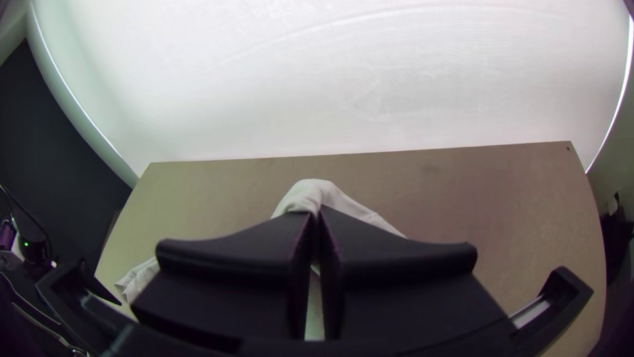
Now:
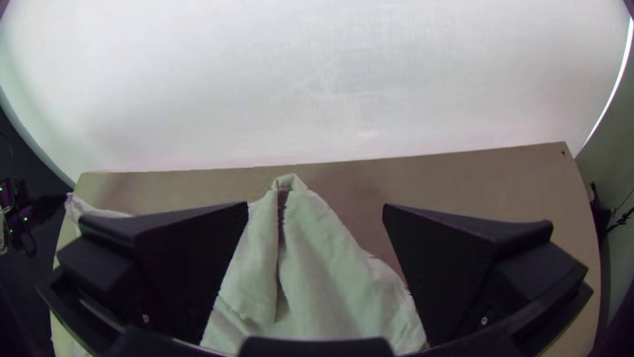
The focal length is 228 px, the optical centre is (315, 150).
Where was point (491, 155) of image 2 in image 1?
[511, 148]
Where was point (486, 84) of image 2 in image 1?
[505, 98]
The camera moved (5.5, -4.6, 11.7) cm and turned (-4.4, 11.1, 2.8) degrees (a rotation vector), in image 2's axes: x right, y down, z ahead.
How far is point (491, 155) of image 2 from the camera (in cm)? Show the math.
Same point in image 1: (511, 148)
Lens distortion: too large to triangulate
Estimated depth ≈ 20.6 cm
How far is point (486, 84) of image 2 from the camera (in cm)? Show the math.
Same point in image 1: (505, 98)
Lens distortion: too large to triangulate
Estimated depth ≈ 19.3 cm
